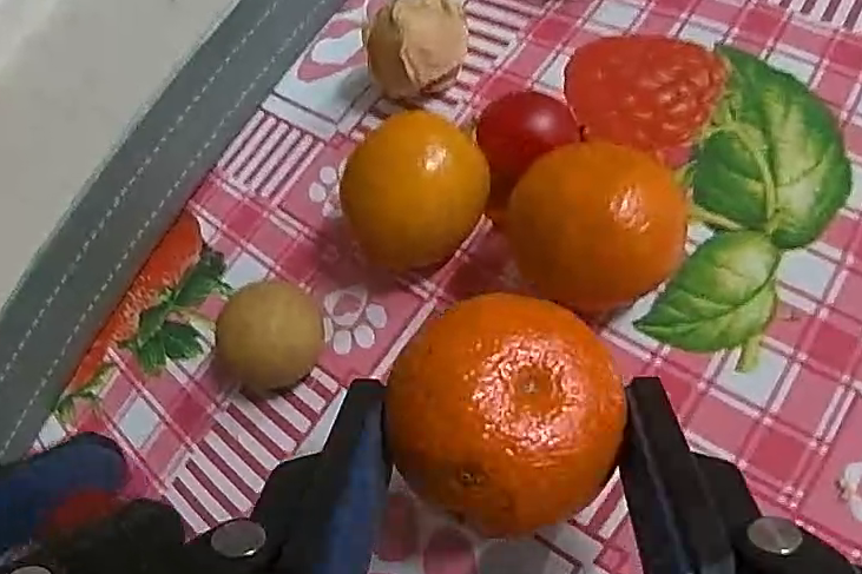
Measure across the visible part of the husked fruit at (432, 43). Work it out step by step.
Actual size ≈ 2.9 cm
Endpoints: (366, 54), (468, 38)
Size in the image = √((468 − 366)² + (54 − 38)²) = 103 px
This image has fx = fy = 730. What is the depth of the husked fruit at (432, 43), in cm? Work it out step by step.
Depth = focal length × actual size / size in the image = 730 × 2.9 / 103 = 20.6 cm
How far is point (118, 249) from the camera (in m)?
0.19
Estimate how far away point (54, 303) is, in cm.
17.9
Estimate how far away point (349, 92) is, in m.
0.22
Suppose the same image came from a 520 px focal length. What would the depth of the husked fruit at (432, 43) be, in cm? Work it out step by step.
Depth = focal length × actual size / size in the image = 520 × 2.9 / 103 = 14.6 cm
